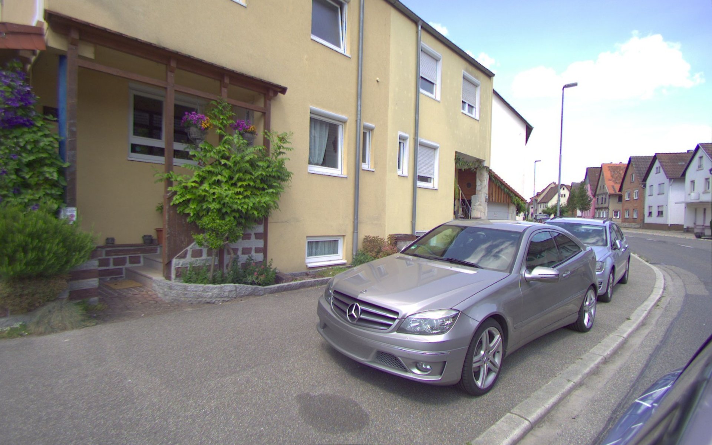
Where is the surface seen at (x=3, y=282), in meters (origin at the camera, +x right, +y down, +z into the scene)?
(-3.59, 0.63, 3.80)

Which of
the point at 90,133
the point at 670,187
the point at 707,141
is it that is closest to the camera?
the point at 90,133

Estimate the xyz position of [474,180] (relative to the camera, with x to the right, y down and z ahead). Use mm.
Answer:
(5162, -1543, 15411)

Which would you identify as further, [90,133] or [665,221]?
[665,221]

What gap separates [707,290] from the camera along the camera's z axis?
8077 mm

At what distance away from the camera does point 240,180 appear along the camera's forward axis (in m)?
6.09

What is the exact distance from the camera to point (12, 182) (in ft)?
13.9

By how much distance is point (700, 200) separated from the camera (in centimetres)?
3764

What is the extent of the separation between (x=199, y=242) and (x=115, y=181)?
6.64 feet

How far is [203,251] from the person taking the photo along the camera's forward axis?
5.98 meters

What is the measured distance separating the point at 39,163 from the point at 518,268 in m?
6.04

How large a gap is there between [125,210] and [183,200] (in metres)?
1.64

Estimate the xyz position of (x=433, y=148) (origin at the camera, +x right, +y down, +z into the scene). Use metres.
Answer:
(2.63, -2.14, 11.78)

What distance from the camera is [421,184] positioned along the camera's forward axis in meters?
11.0

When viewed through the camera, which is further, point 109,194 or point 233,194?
point 109,194

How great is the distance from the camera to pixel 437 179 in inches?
466

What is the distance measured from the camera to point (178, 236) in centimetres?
567

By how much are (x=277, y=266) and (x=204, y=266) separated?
1.81m

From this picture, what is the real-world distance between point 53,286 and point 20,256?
50 centimetres

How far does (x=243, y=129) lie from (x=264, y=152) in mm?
552

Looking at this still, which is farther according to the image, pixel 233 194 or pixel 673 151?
pixel 673 151

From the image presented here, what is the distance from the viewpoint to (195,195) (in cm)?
567

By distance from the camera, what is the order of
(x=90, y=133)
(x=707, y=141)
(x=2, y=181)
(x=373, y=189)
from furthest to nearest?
(x=707, y=141) > (x=373, y=189) > (x=90, y=133) > (x=2, y=181)
